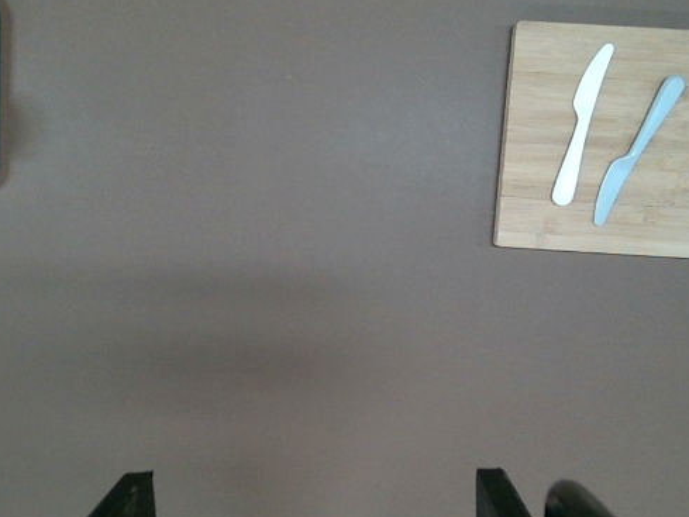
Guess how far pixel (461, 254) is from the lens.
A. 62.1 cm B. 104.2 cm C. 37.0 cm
A.
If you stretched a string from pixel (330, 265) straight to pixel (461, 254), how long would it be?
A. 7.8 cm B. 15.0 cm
B.
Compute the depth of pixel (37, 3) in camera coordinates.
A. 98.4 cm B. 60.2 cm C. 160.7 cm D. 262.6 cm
B.
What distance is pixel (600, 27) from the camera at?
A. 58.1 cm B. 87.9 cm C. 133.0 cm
A.
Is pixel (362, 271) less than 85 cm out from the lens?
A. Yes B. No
A.
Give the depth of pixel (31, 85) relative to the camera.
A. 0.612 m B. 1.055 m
A.
